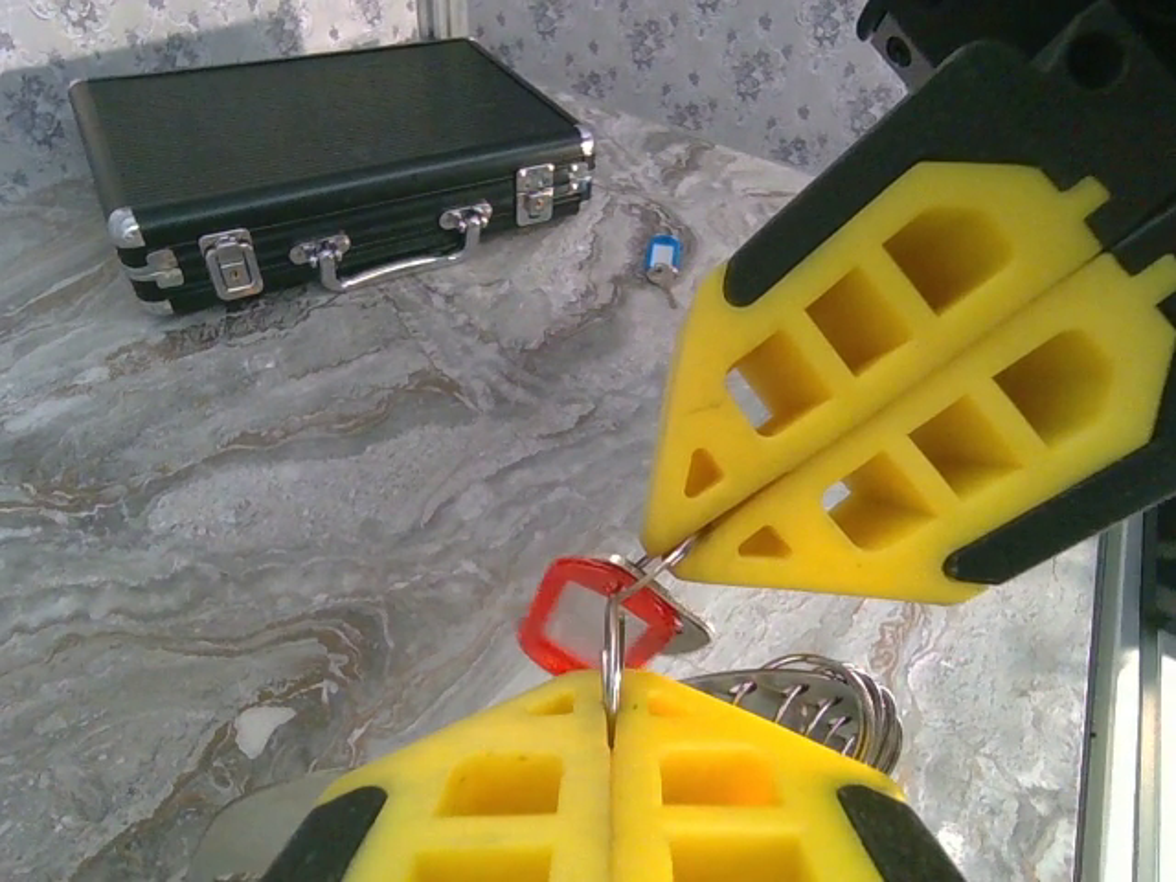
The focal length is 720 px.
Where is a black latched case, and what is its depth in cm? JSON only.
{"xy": [344, 169], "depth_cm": 42.4}
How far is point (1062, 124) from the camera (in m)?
0.074
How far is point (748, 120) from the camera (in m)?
0.698
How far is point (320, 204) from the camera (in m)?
0.414
